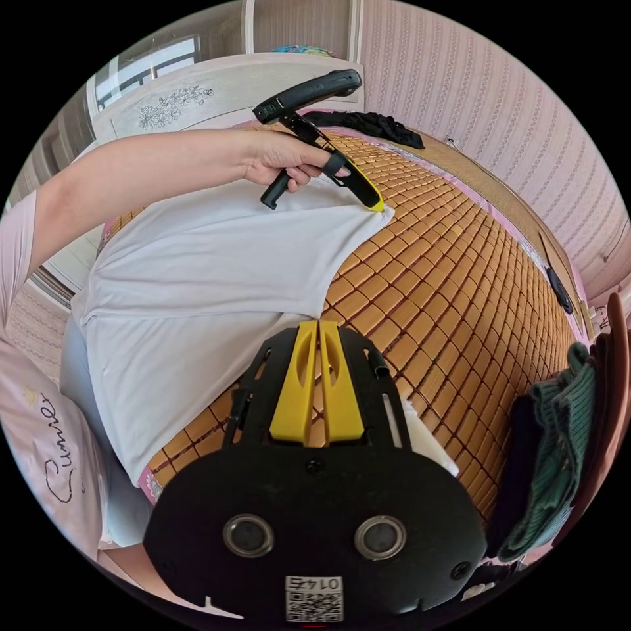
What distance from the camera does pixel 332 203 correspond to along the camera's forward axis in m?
0.27

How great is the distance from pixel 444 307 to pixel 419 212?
20.1 cm

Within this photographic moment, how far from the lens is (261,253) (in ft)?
0.71

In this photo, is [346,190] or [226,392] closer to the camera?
[226,392]

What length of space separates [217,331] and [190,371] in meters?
0.05

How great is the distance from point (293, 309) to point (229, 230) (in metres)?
0.17

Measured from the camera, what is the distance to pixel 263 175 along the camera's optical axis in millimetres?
195

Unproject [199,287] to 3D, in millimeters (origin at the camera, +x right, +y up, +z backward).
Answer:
(-133, 38, -185)

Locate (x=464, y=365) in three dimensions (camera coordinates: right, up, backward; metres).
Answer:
(0.173, -0.052, -0.172)

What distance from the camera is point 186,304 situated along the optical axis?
0.18m

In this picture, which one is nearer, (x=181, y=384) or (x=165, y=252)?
(x=181, y=384)

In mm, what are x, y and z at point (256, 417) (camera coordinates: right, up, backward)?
(-22, -36, -61)

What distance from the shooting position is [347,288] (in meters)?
0.21

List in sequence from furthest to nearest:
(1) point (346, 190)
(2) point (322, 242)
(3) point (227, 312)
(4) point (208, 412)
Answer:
(1) point (346, 190), (2) point (322, 242), (3) point (227, 312), (4) point (208, 412)

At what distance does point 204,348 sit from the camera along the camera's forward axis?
0.17m

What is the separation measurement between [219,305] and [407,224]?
0.984ft

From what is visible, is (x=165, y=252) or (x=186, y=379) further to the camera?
(x=165, y=252)

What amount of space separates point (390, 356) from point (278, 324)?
0.379ft

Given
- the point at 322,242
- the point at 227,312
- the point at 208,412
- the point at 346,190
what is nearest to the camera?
the point at 208,412

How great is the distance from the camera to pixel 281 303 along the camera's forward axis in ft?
0.62

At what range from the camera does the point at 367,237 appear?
0.794 feet

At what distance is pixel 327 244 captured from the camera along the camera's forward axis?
0.742ft

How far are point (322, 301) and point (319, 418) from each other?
0.12 meters
